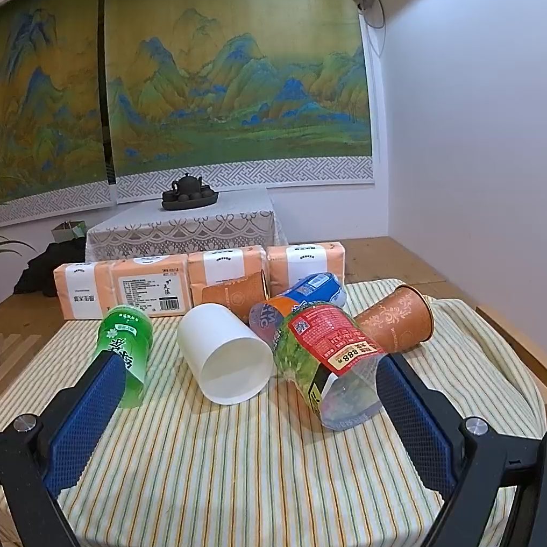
### Is the white cup at (231, 363) narrow enough for a parallel gripper with a 3 cm stroke? (Y/N)
N

### To bring the brown cup at (398, 321) to the white cup at (231, 363), is the motion to the right or to the left in the image?
left

### Relative to the green cup at (127, 329), which way is the brown cup at (398, 321) in the photo: right or left?
right

